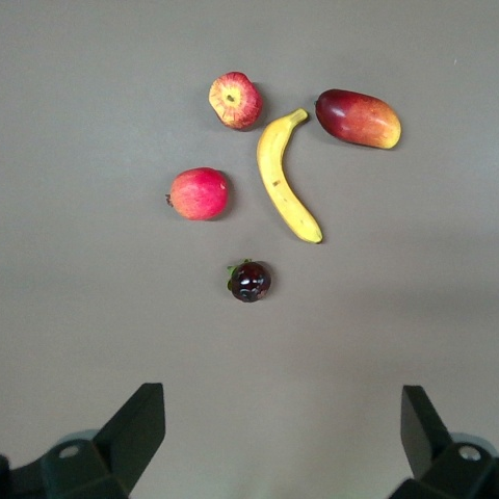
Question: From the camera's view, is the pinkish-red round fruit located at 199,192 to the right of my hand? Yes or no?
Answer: no

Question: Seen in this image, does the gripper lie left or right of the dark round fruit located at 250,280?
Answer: right

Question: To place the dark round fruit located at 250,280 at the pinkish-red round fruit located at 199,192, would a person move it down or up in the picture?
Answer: up

